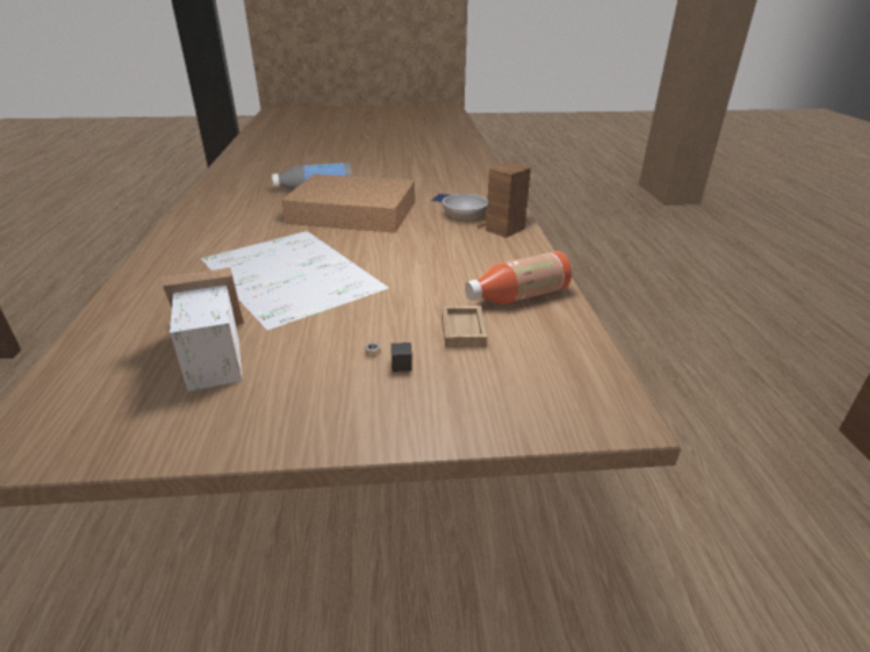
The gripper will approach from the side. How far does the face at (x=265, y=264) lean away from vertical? around 90 deg
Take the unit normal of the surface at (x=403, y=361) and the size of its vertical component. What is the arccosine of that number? around 89 deg
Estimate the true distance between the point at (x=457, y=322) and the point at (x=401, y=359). around 133 millimetres
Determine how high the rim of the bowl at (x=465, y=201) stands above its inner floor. around 29 millimetres
